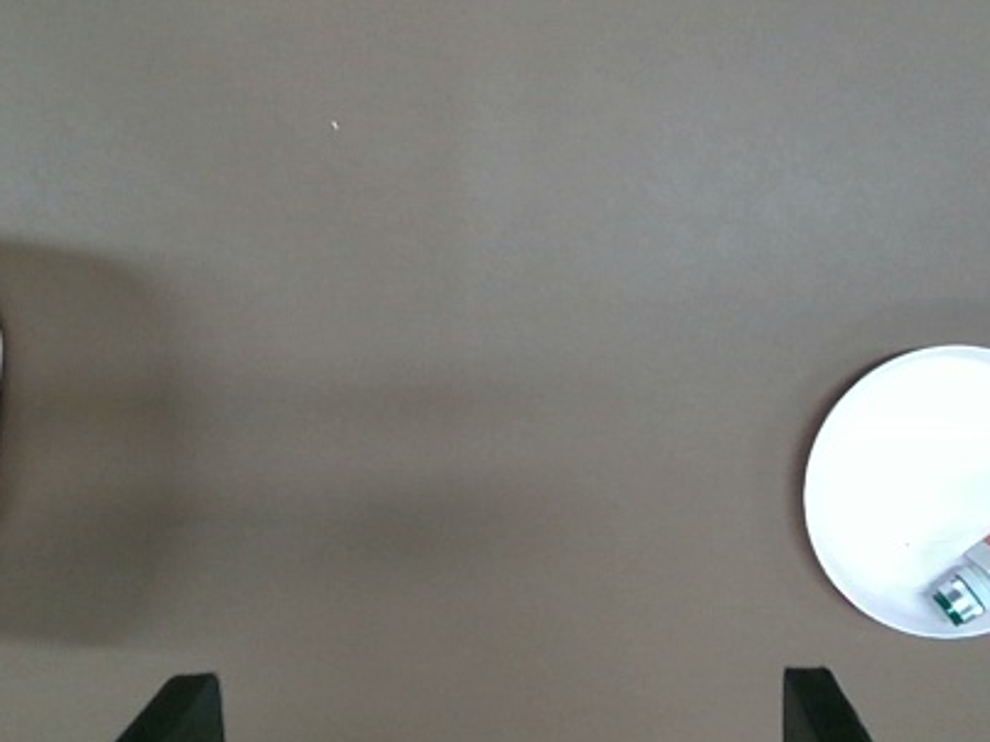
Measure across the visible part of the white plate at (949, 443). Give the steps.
Real span ≈ 18.2 cm
Opposite edges: (951, 347), (951, 637)
Span in the image = 637 - 347 = 290 px
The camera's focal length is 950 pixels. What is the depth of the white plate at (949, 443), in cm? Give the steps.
Distance from the camera = focal length · real span / span in the image = 950 · 18.2 / 290 = 59.6 cm
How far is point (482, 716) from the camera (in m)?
0.617
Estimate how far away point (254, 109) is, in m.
0.588
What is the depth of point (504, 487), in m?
0.606
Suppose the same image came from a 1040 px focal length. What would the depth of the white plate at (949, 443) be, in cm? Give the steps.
Distance from the camera = focal length · real span / span in the image = 1040 · 18.2 / 290 = 65.3 cm
